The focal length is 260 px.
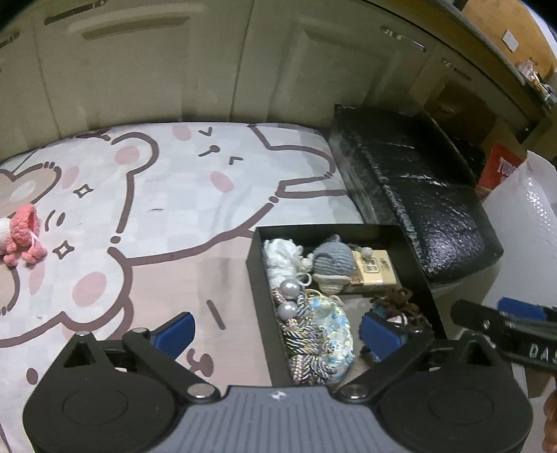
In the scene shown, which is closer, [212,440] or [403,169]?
[212,440]

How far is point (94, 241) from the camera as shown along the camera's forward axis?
0.896ft

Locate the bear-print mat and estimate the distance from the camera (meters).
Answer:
[167,209], 0.321 meters

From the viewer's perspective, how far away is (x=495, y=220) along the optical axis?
1.320ft

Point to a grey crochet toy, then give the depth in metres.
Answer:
(332,263), 0.279 metres

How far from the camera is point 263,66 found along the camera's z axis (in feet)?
1.146

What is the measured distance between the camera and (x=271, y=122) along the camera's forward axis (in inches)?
18.23

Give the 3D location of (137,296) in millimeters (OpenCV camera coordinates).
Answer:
(-158, 46, 258)

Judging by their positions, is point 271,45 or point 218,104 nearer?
point 271,45

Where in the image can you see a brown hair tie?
[400,303]

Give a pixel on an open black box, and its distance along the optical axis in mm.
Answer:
[257,265], 263 mm

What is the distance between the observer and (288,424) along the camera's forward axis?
0.050 m

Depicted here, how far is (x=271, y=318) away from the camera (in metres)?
0.234

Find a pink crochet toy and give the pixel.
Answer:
(22, 231)

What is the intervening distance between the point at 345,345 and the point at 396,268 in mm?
144

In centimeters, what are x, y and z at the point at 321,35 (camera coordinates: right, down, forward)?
(6.8, -35.1, 30.5)

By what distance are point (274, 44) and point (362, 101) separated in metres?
0.220

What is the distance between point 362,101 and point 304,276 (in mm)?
393

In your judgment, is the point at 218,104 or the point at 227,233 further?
the point at 218,104

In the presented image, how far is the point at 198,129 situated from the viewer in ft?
1.320

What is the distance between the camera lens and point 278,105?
0.428 metres

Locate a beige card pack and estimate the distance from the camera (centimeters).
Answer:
[376,268], 32.4 centimeters

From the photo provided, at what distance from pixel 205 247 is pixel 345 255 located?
0.538 feet
